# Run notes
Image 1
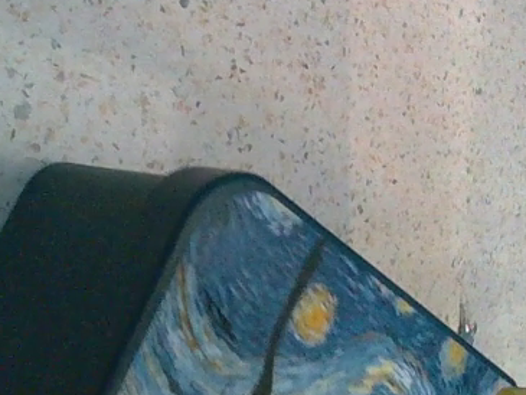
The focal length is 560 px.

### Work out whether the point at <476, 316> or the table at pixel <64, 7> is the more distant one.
point at <476, 316>

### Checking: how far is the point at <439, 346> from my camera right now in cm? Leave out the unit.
15.7

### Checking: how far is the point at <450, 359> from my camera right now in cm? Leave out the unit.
16.2

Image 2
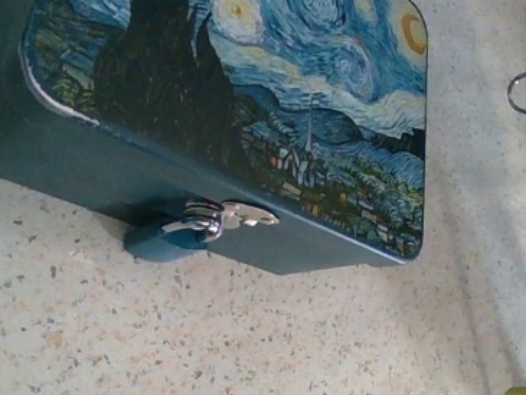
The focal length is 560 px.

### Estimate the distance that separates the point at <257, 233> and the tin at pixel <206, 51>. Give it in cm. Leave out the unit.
7.2

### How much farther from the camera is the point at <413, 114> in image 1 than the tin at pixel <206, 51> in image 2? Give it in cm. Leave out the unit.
10.0

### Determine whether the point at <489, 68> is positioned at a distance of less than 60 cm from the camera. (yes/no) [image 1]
yes

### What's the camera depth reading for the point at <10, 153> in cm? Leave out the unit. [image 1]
14.3

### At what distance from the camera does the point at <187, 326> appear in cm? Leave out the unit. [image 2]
24.0

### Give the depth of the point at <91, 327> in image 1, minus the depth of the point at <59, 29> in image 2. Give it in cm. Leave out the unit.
-4.9

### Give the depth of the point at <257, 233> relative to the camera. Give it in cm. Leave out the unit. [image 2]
21.4

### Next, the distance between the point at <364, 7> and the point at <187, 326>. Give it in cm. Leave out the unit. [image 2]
15.5

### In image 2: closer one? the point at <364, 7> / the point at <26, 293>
point at <26, 293>

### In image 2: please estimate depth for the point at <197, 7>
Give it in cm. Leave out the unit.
17.6

